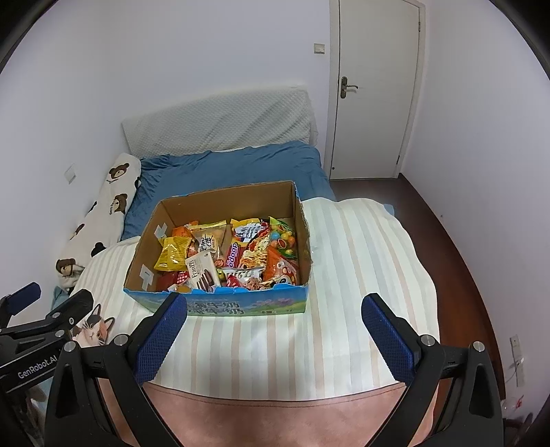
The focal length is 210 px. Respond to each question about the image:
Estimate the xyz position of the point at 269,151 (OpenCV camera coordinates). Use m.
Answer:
(-0.053, -0.641, 1.611)

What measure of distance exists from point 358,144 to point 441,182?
0.903 meters

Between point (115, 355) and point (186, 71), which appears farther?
point (186, 71)

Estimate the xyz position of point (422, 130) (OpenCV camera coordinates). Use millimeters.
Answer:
(1409, -963, 1475)

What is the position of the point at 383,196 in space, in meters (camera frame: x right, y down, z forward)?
(1.108, -0.351, 1.947)

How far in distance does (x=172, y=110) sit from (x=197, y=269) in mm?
1542

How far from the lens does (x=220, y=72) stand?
3.989 ft

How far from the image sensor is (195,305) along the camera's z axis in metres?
0.346

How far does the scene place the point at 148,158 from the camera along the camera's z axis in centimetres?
150.8

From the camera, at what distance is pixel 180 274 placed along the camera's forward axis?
1.493 ft

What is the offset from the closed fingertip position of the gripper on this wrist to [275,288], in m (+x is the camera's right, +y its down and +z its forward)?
(-0.001, 0.048, 0.170)

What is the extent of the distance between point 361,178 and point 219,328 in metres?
2.215

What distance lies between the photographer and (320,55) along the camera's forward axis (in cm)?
115.0

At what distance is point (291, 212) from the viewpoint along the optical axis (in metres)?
0.544

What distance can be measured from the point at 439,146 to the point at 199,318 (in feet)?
6.823

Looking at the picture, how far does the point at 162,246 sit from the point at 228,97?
1.400 metres

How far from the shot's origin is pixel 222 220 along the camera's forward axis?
21.90 inches

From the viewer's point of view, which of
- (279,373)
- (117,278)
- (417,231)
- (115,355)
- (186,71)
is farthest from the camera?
(417,231)

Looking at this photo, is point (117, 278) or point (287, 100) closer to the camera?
point (117, 278)

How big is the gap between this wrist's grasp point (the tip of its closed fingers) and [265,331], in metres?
0.281

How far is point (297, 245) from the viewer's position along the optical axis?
0.469 meters

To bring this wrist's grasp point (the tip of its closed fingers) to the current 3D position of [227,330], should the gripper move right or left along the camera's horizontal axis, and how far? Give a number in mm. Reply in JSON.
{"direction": "left", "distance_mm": 95}

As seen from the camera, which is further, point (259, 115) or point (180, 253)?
point (259, 115)

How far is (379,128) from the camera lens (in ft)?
5.436

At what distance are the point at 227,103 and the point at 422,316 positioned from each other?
5.679 ft

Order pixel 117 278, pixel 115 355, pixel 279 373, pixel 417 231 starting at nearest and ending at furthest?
1. pixel 115 355
2. pixel 279 373
3. pixel 117 278
4. pixel 417 231

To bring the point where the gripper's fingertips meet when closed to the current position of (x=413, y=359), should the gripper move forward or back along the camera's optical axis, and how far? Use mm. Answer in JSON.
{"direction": "back", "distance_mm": 73}
